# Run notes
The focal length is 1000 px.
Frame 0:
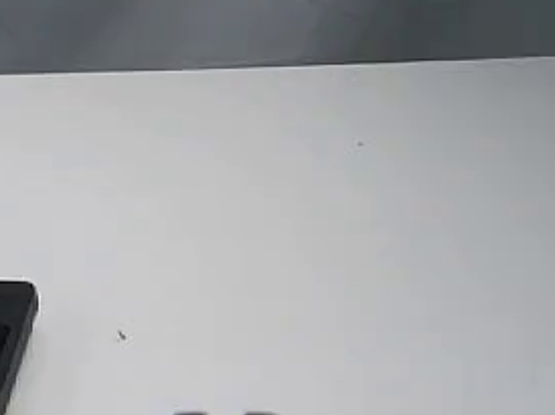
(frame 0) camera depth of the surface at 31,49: 901 millimeters.
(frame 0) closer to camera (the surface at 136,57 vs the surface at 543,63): The surface at 543,63.
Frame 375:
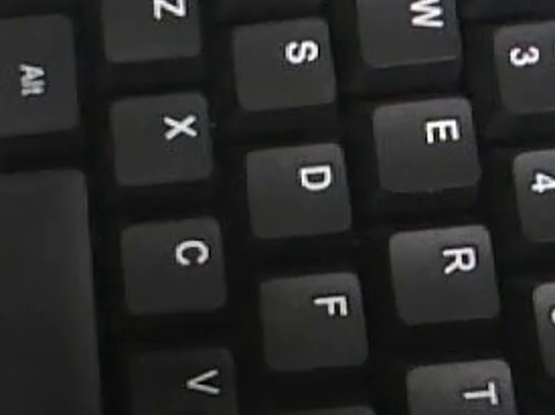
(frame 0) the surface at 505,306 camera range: 459 millimeters.
